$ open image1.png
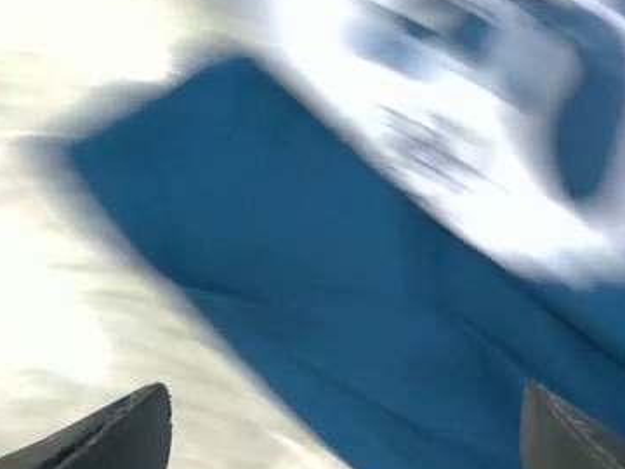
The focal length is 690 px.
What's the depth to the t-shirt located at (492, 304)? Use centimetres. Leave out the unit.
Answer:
29.6
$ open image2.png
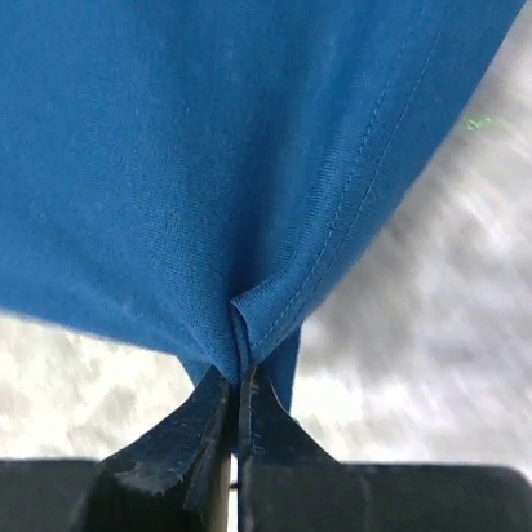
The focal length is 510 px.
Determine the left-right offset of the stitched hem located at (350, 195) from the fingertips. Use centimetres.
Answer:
3.2 to the right
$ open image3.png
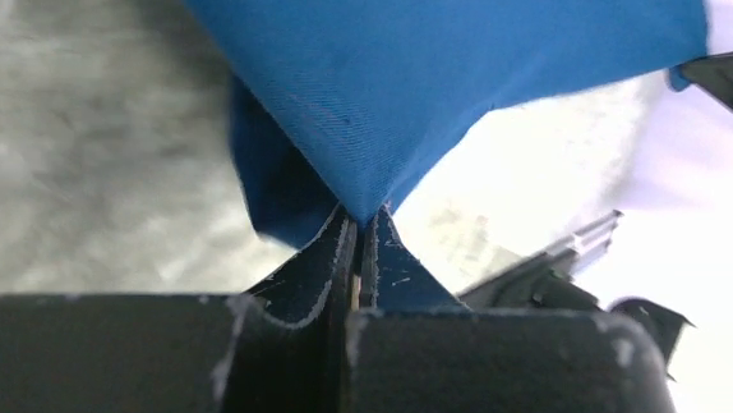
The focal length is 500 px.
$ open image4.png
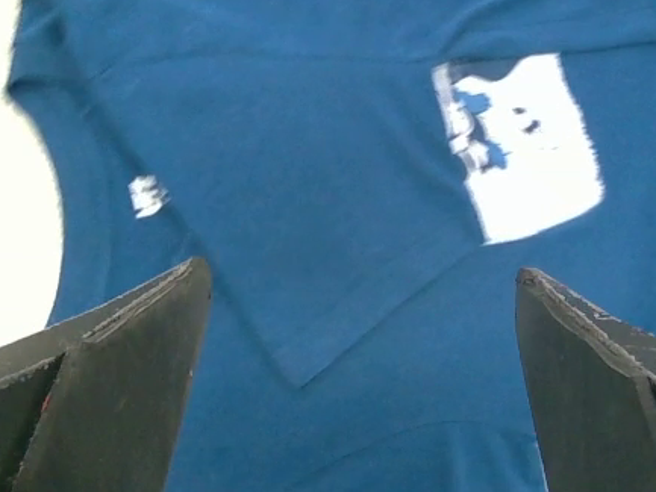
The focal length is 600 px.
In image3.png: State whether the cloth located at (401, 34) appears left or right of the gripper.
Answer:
right
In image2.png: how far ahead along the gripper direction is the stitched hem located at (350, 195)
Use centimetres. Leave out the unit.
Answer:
3.8
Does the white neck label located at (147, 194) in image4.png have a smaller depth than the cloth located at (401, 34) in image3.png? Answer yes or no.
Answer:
no
